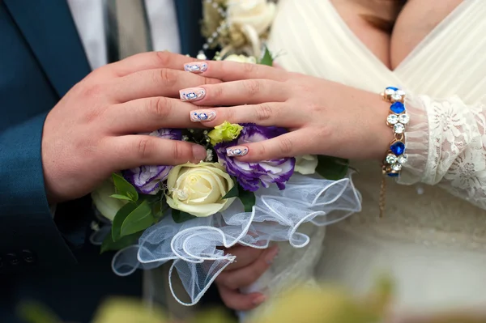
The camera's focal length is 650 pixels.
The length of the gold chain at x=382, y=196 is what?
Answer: 35mm.
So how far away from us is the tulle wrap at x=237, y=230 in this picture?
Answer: 470mm.
